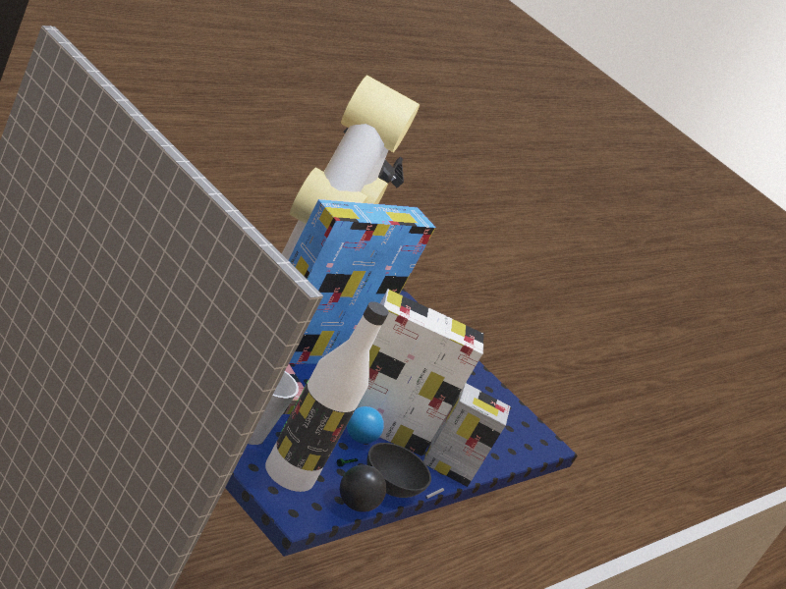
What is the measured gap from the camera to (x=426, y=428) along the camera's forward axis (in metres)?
2.188

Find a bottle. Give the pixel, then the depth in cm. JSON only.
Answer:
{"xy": [325, 406], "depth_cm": 192.5}

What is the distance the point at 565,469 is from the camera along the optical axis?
3.718m

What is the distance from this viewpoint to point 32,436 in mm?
1868

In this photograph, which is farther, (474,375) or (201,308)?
(474,375)

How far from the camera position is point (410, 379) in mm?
2151

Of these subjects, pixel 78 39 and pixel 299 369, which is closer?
pixel 299 369

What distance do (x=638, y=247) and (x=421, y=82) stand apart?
1.138m

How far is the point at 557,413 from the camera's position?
3.949m

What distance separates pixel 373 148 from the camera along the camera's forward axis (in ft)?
7.552

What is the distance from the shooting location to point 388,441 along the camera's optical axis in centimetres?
220.6

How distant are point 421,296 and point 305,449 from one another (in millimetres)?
2227

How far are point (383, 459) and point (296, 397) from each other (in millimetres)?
163

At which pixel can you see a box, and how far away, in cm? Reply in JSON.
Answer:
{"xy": [354, 265], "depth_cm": 219.0}

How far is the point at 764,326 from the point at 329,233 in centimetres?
341.7

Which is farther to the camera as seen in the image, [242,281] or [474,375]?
[474,375]

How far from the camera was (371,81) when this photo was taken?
7.562 ft

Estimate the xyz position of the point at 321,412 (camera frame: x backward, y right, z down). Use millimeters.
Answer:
(-1930, -97, 162)

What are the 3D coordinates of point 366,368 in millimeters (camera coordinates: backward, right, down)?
(-1924, -35, 101)
